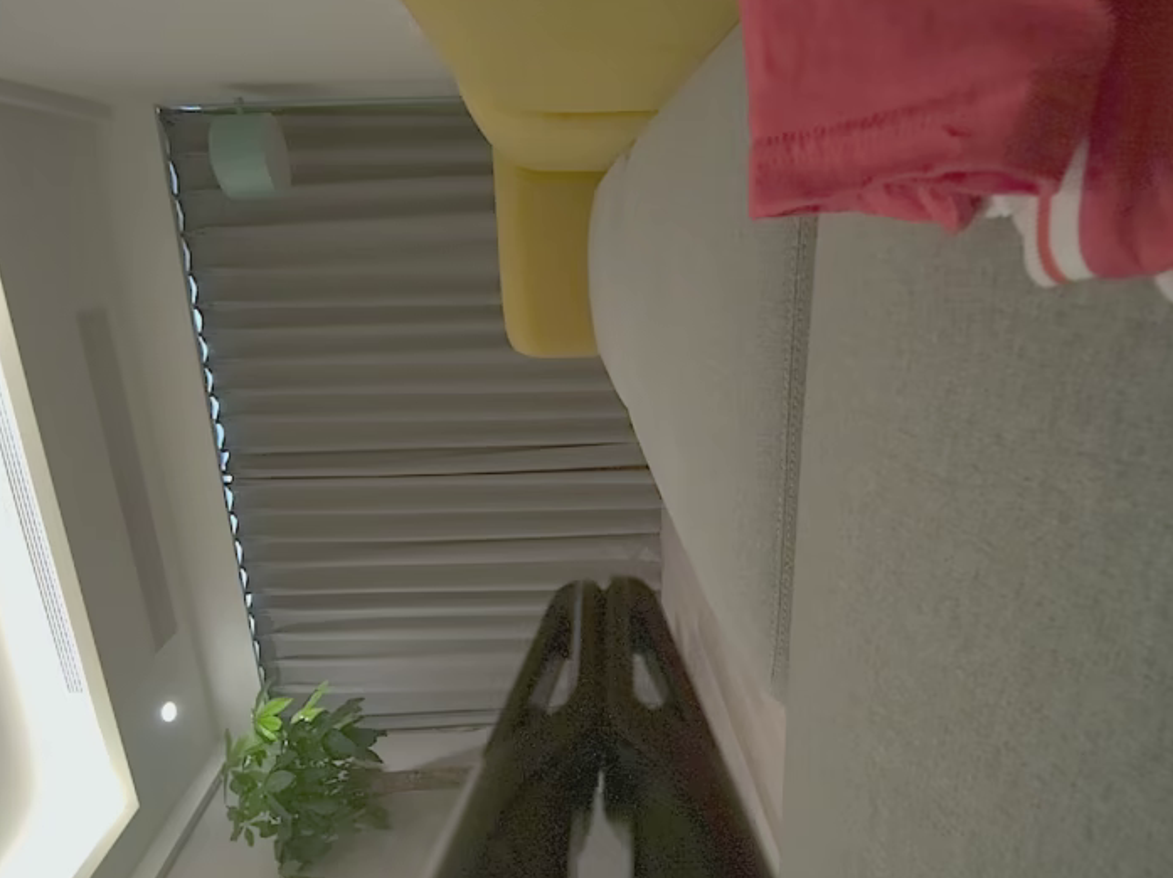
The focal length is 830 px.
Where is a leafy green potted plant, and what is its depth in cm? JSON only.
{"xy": [302, 777], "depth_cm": 327.2}
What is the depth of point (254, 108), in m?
3.061
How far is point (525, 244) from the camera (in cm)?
263.4
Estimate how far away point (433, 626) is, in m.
4.038
